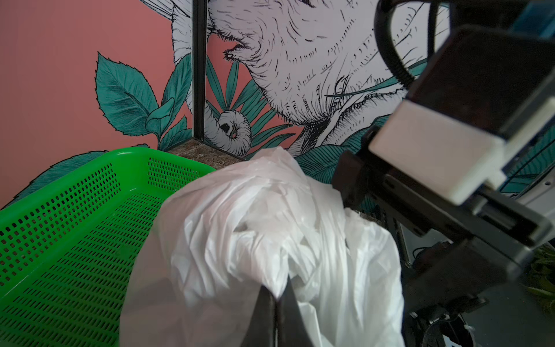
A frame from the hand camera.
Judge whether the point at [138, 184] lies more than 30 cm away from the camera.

Yes

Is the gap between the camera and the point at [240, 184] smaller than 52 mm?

No

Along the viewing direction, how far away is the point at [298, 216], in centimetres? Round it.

I'd say 11 cm.

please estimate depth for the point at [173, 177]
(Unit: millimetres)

I'd say 479 mm.

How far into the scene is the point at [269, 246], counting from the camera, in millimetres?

The depth is 88 mm.

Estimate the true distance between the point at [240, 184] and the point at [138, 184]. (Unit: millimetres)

Close to 479 mm.

